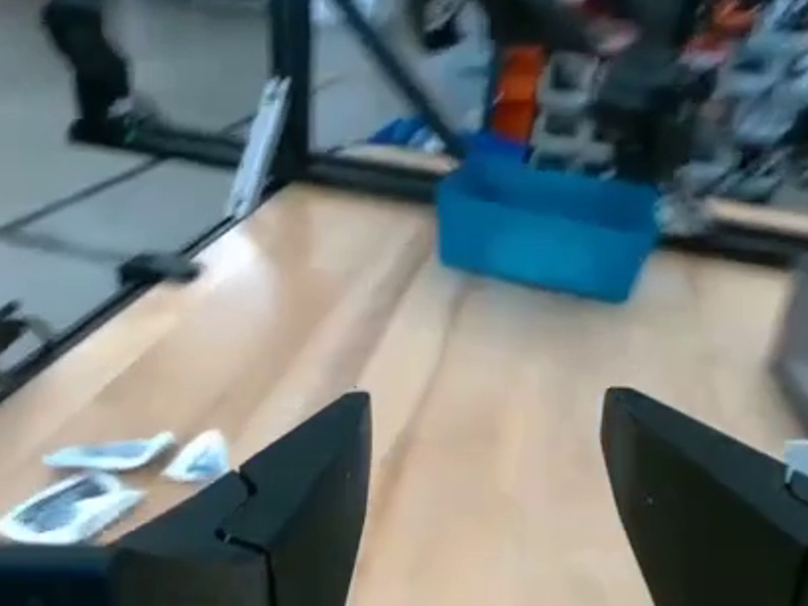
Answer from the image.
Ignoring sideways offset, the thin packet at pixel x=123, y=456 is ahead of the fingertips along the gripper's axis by 18.5 centimeters.
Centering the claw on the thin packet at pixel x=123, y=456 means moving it 16.6 centimeters left and 13.5 centimeters down.
